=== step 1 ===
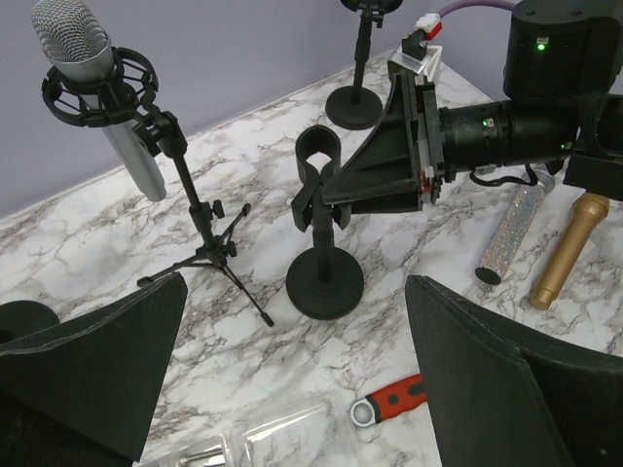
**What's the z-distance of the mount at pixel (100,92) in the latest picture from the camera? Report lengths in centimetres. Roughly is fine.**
31

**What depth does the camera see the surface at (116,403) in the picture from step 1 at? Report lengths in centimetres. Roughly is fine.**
10

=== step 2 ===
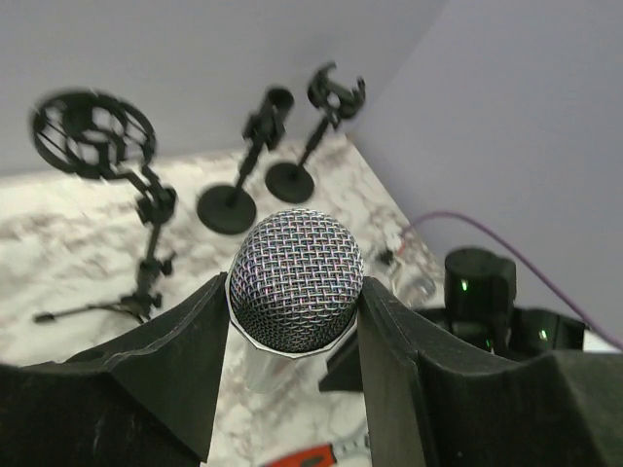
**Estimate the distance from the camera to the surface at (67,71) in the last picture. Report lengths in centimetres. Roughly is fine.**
48

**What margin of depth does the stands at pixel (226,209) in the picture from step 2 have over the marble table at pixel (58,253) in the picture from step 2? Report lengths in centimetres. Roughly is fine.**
15

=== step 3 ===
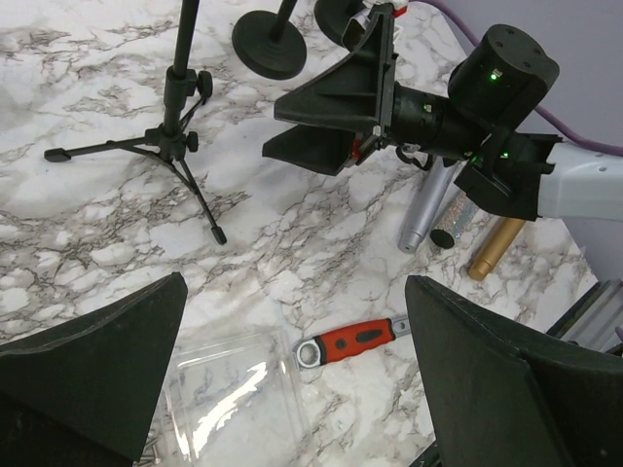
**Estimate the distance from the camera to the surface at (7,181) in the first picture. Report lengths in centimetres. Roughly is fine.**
56

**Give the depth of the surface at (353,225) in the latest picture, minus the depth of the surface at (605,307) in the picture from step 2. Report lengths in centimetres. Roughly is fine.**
-17

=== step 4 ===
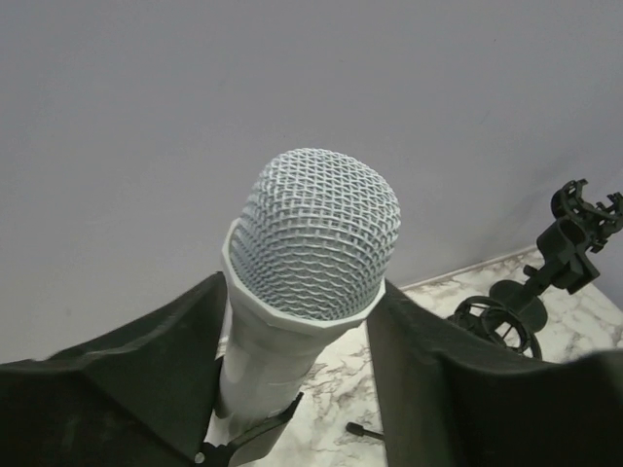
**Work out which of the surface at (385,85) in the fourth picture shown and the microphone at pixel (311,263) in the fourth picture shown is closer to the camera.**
microphone at pixel (311,263) in the fourth picture shown

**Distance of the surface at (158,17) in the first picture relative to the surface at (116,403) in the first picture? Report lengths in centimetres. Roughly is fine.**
56

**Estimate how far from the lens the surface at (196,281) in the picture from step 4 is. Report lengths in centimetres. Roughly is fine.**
41

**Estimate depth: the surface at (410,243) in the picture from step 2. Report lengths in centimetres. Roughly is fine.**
88

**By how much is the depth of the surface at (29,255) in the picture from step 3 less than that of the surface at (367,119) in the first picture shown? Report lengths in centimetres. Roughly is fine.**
34

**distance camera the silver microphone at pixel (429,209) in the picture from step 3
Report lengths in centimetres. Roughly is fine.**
55

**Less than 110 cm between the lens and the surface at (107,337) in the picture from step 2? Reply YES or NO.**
YES

